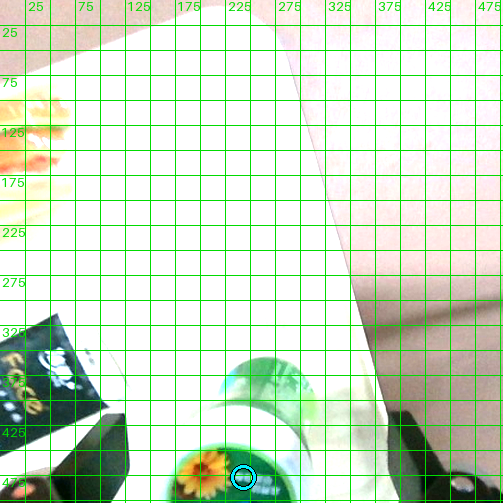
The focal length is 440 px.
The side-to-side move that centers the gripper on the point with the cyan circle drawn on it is 0.5 centimeters left.
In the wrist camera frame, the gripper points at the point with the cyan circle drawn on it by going down.
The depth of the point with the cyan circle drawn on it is 14.1 centimeters.
